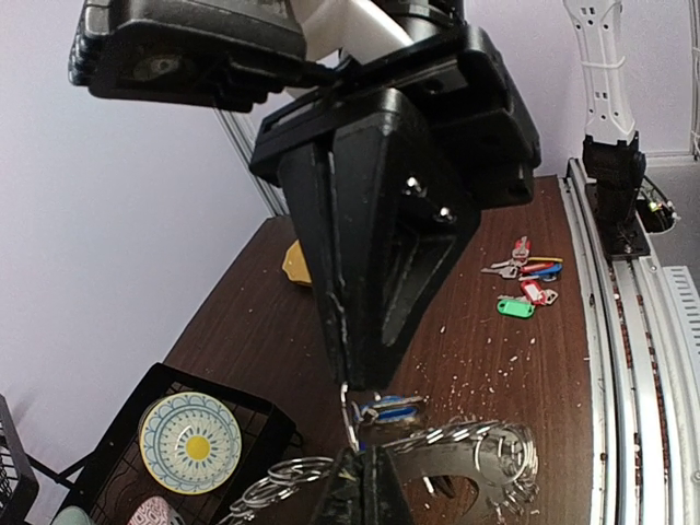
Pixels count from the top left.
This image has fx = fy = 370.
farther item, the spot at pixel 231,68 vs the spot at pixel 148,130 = The spot at pixel 148,130.
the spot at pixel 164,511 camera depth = 30.0cm.
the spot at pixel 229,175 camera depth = 83.2cm.
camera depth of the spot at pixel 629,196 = 41.5cm.
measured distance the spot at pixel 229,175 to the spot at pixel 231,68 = 83.7cm.
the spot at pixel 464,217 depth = 12.8cm.
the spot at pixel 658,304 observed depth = 34.4cm.
